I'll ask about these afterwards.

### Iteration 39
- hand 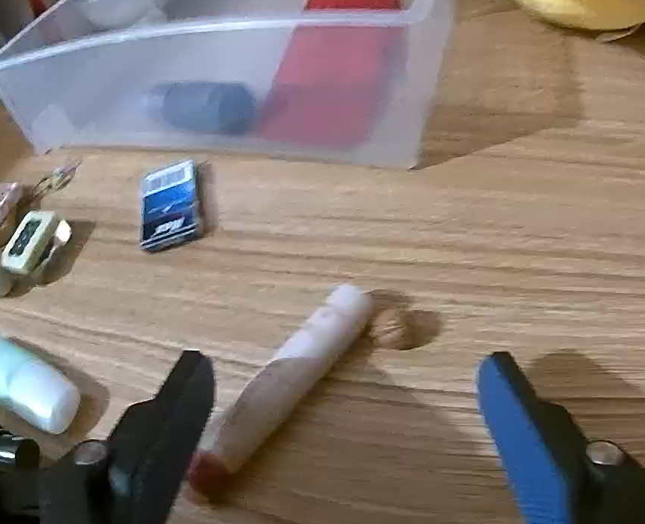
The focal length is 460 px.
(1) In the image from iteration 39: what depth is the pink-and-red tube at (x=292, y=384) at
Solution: 13.5 centimeters

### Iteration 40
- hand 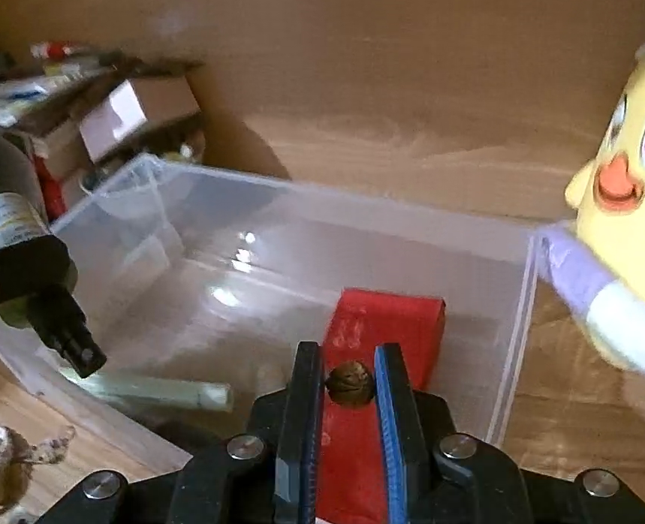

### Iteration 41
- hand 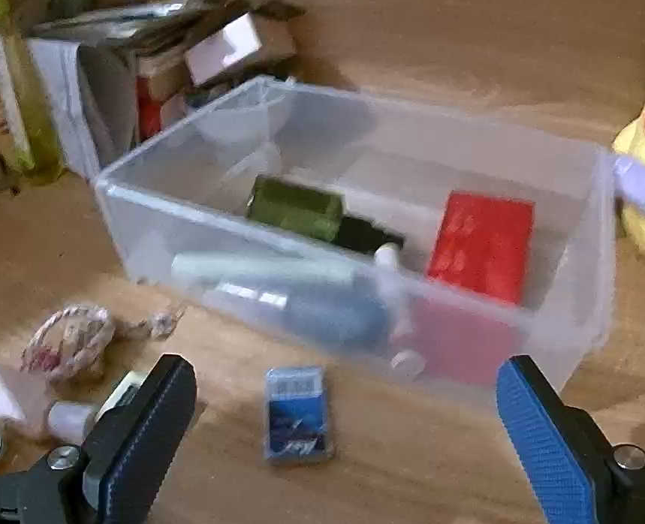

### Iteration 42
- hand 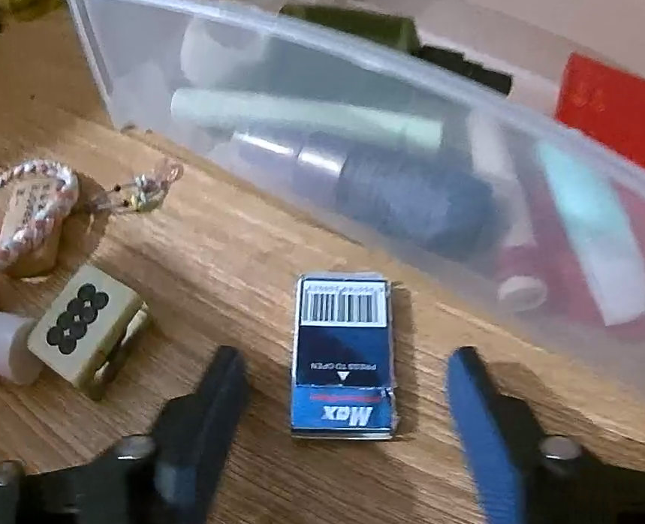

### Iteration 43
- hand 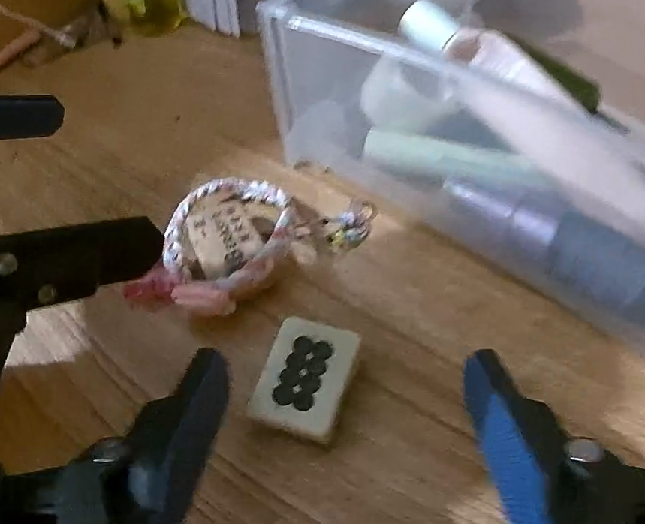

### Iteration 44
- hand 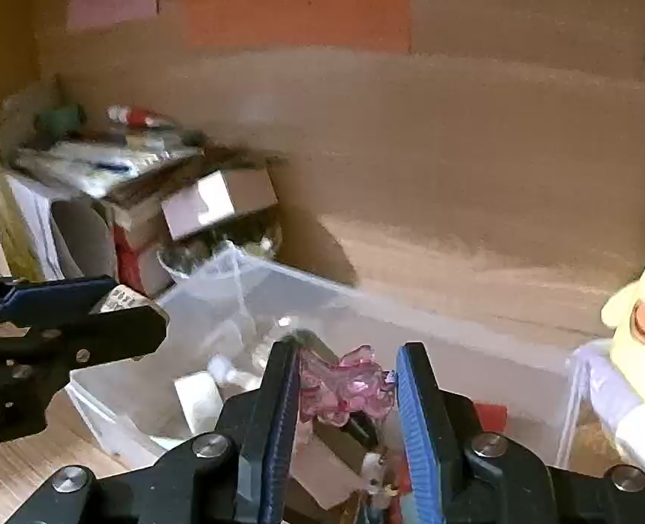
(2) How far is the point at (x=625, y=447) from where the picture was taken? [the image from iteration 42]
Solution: 11.2 centimeters
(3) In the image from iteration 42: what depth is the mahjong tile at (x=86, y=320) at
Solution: 12.3 centimeters
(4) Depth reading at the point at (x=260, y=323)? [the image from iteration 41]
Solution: 24.5 centimeters
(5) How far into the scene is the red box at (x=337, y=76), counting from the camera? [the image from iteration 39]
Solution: 16.1 centimeters
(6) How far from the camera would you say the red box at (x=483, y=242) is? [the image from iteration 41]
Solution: 25.5 centimeters
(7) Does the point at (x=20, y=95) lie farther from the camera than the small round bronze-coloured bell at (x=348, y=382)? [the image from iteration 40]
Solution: yes
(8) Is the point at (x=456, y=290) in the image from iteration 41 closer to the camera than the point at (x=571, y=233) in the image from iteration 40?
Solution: yes
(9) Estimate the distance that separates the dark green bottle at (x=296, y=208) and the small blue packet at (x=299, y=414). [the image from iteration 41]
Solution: 11.5 centimeters
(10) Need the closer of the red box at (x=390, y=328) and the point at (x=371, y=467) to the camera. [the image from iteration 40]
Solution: the point at (x=371, y=467)
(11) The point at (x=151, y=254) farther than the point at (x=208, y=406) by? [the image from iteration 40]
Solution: 9.7 centimeters
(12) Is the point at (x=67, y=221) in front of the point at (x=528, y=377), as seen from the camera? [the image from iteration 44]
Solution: no
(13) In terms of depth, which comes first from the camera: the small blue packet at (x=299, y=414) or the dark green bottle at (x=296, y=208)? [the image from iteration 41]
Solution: the small blue packet
